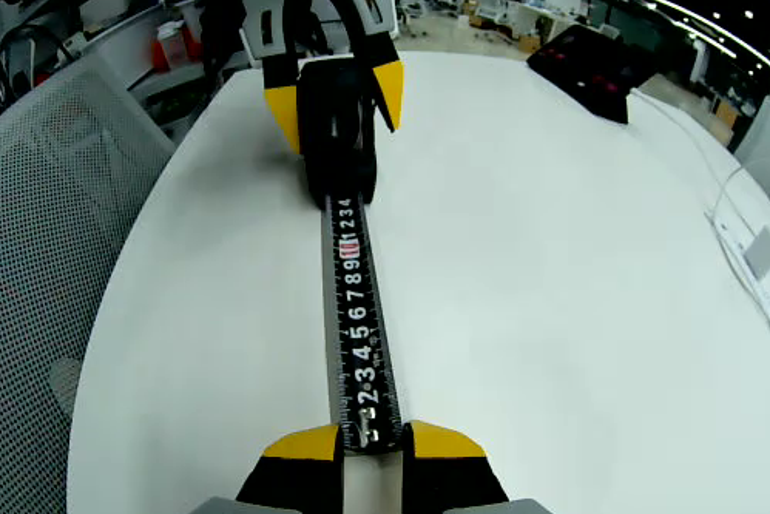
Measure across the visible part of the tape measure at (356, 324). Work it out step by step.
Actual size ≈ 2.2 cm
Opposite edges: (336, 328), (383, 320)
Apparent size = √((383 − 336)² + (328 − 320)²) = 48 px
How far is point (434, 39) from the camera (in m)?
2.78
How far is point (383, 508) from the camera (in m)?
0.10
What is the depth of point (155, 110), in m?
1.26
